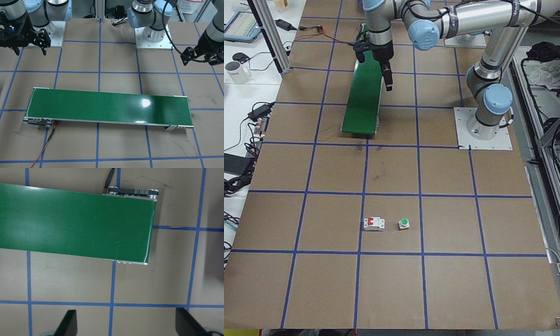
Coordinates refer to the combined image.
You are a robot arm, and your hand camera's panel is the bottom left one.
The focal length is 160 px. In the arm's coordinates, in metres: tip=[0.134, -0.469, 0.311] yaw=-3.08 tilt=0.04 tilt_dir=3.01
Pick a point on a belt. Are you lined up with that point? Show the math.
Belt: at (77, 220)
Spot straight below the gripper: (113, 260)
Error right in the image ≈ -0.087 m
Error up in the image ≈ 0.112 m
Image right, in the arm's axes = (cos(yaw), sin(yaw)) = (cos(-3.08), sin(-3.08)) = (-0.998, -0.062)
Image up, in the arm's axes = (-sin(yaw), cos(yaw)) = (0.062, -0.998)
Move = error right * image right + error up * image up = -0.087 * (-0.998, -0.062) + 0.112 * (0.062, -0.998) = (0.094, -0.106) m
Target = tip + move = (0.134, -0.469) + (0.094, -0.106) = (0.228, -0.575) m
Length of the move = sqrt(0.094^2 + (-0.106)^2) = 0.142 m
Lined up (within 0.02 m)? 0.142 >= 0.02, so no
